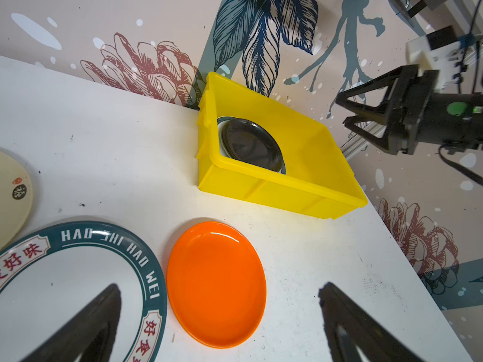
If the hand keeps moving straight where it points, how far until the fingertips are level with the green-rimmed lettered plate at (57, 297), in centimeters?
around 7 cm
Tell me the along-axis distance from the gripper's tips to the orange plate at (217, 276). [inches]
around 6 in
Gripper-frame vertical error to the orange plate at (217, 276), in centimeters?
17 cm down
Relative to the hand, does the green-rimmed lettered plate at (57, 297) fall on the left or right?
left
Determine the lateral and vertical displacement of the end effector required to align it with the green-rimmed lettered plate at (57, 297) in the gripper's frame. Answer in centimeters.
17 cm left / 11 cm down
